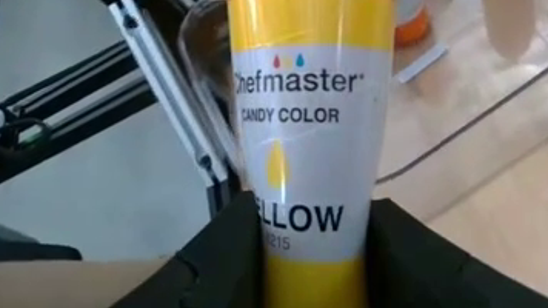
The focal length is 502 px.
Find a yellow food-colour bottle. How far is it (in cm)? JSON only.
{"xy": [306, 87], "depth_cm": 8.5}
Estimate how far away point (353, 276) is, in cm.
8.9
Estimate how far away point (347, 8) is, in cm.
8.5
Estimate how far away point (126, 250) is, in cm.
148.1
